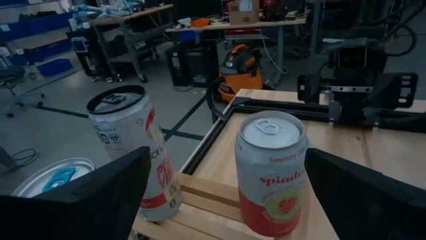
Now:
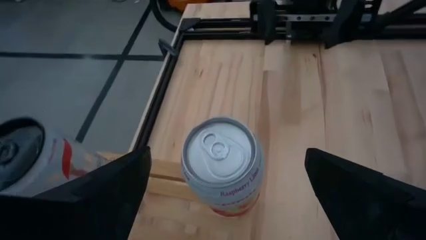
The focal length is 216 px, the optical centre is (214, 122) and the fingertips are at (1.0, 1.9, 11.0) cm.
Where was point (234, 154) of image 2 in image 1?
[284, 133]
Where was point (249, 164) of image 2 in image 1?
[297, 139]
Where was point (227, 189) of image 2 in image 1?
[275, 155]
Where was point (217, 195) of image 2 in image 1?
[266, 161]
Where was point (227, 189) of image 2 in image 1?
[276, 154]
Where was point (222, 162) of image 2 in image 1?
[273, 136]
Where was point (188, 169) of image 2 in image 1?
[243, 139]
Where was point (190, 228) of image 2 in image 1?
out of view
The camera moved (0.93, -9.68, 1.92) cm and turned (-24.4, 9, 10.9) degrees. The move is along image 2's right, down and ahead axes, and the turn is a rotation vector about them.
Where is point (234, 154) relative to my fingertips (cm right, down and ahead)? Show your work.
In image 1: (284, 133)
Lens distortion: small
Without the rotation = (284, 133) rotated by (24.4, -9, -10.9) degrees = (244, 27)
Shift in y = 27 − 154 = -127 px
Pixels from centre = 27 − 122 = -95 px
Depth = (focal length × move down − pixels from centre × move ahead) / shift = (216 × (-9.68) − (-95) × 1.92) / (-127) = (-2090.88 − (-182.4)) / (-127) = -1908.48 / (-127) = 15.0 cm
Right of the camera = (x − centre x) × depth / focal length = (234 − 214) × 15.0 / 216 = 1.4 cm
Down from the camera = (y − centre y) × depth / focal length = (154 − 122) × 15.0 / 216 = 2.2 cm
From the fingertips = (right, down, depth) − fingertips = (1.4, 2.2, 15.0) − (1.0, 1.9, 11.0) = (0.4, 0.3, 4.0) cm
If I closed now, would that point be between the fingertips? no
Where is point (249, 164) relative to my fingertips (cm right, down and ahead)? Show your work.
In image 1: (297, 139)
Lens distortion: small
Without the rotation = (297, 139) rotated by (24.4, -9, -10.9) degrees = (257, 32)
Shift in y = 32 − 164 = -132 px
Pixels from centre = 32 − 122 = -90 px
Depth = (focal length × move down − pixels from centre × move ahead) / shift = (216 × (-9.68) − (-90) × 1.92) / (-132) = (-2090.88 − (-172.8)) / (-132) = -1918.08 / (-132) = 14.5 cm
Right of the camera = (x − centre x) × depth / focal length = (249 − 214) × 14.5 / 216 = 2.3 cm
Down from the camera = (y − centre y) × depth / focal length = (164 − 122) × 14.5 / 216 = 2.8 cm
From the fingertips = (right, down, depth) − fingertips = (2.3, 2.8, 14.5) − (1.0, 1.9, 11.0) = (1.3, 0.9, 3.5) cm
If I closed now, would that point be between the fingertips? no
